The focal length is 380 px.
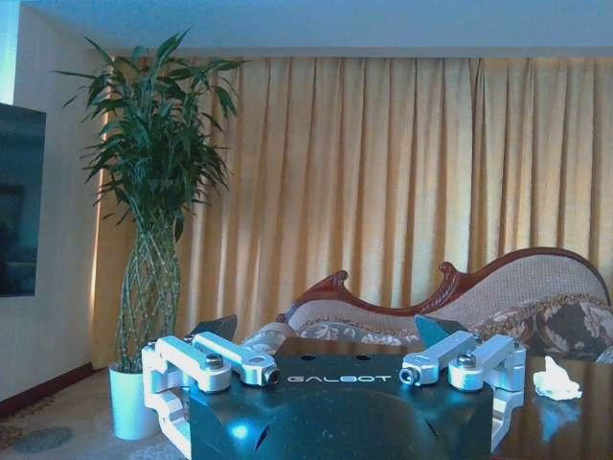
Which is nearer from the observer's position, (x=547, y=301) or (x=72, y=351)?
(x=547, y=301)

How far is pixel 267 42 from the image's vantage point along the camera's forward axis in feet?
7.938

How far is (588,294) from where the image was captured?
1715mm

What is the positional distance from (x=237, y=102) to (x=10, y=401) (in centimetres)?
229.6

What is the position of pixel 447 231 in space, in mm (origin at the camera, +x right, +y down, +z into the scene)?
(933, -22, 2525)

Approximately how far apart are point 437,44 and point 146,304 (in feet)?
7.711

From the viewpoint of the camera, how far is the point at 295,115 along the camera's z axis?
267.2 centimetres

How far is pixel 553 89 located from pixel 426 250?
1387mm

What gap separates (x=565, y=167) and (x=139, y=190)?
266.6cm

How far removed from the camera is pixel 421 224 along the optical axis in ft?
8.354

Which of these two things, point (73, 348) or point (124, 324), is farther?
point (73, 348)

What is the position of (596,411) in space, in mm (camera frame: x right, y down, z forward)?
(436, 268, 568)

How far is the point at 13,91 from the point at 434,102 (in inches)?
99.63

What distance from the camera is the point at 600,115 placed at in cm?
249.0

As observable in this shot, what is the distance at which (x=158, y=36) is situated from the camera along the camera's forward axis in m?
2.376

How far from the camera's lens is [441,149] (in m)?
2.558

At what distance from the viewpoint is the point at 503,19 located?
202.5cm

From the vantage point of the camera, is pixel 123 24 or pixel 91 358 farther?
pixel 91 358

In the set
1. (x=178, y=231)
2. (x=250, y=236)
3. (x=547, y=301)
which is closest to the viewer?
(x=547, y=301)

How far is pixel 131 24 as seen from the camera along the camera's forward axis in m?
2.241

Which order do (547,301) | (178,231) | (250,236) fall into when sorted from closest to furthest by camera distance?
(547,301), (178,231), (250,236)

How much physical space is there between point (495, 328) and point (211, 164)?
1.706 metres

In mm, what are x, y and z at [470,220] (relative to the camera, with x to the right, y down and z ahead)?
(1072, -91, 2486)
